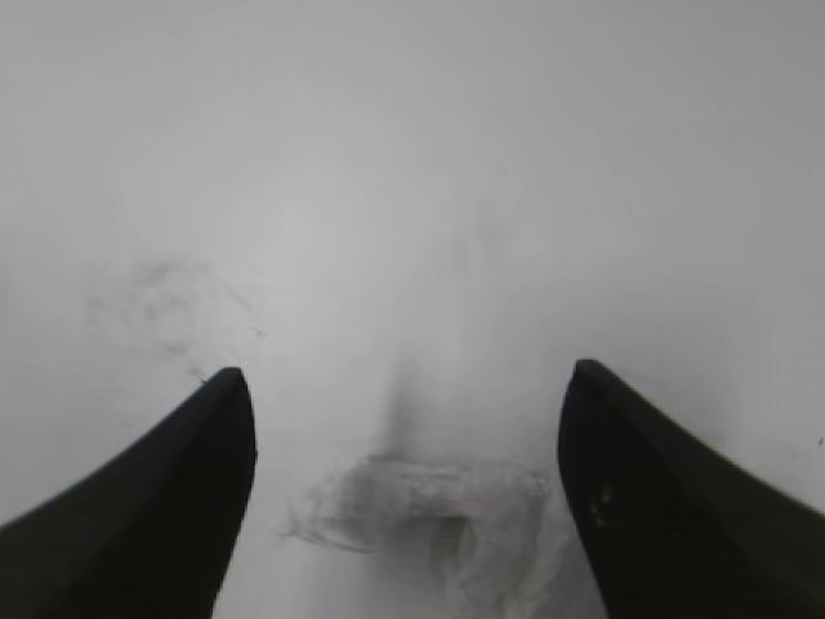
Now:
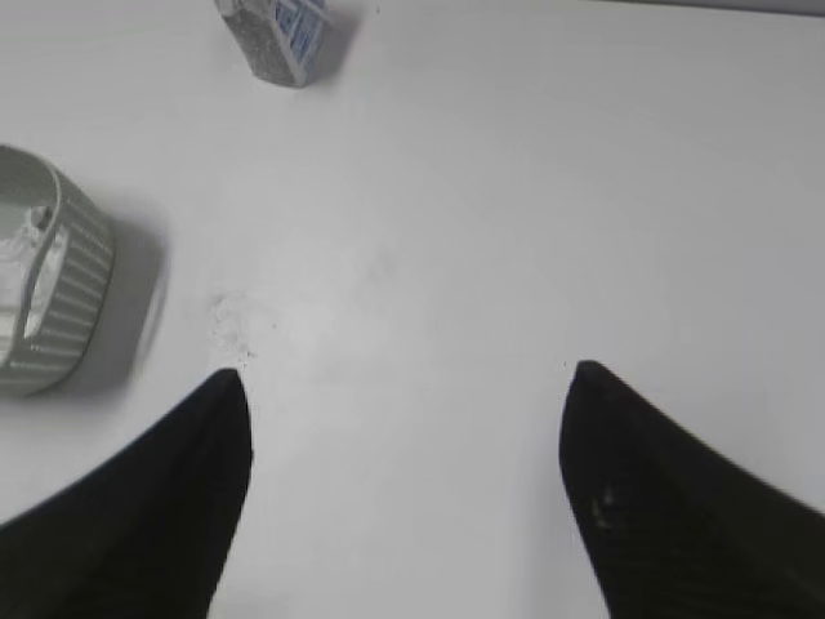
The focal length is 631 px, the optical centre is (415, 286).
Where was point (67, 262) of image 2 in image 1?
out of view
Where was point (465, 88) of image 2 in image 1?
out of view
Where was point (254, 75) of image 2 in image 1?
out of view
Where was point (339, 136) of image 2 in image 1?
out of view
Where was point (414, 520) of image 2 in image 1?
out of view
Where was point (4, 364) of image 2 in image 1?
out of view
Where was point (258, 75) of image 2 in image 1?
out of view
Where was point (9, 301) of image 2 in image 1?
out of view
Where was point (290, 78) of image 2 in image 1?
out of view
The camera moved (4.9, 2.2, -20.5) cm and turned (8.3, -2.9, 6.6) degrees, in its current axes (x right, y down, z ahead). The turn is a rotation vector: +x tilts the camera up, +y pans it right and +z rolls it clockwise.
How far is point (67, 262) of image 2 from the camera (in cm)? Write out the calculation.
In image 1: out of view, so can't triangulate
Depth by eye ≈ 36.8 cm
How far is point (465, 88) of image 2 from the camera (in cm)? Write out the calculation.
In image 1: out of view, so can't triangulate
Depth by eye ≈ 45.0 cm
